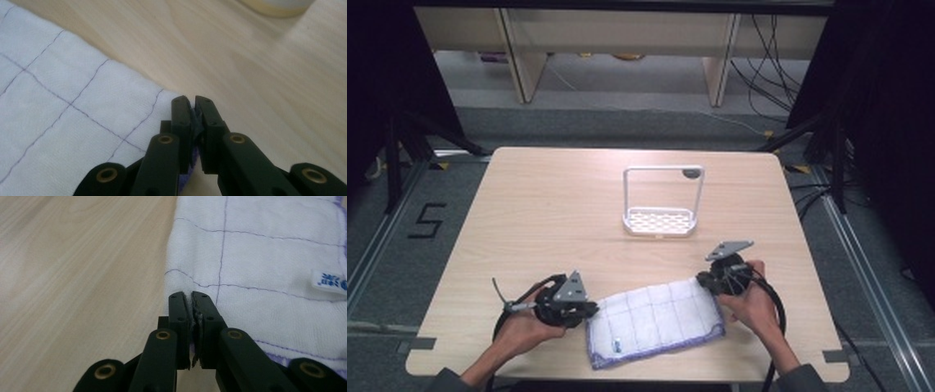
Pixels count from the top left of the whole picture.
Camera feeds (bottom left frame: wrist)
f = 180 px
From the camera's viewpoint, is the surface at 263,234 closer in than the small white label seen at 330,281?
1: Yes
2: No
2: No
Give the depth of the surface at 30,250 relative to the camera.
1: 0.067 m
2: 0.147 m
2: 0.147 m
Camera distance of the surface at 34,301?
1: 0.075 m
2: 0.128 m
2: 0.128 m
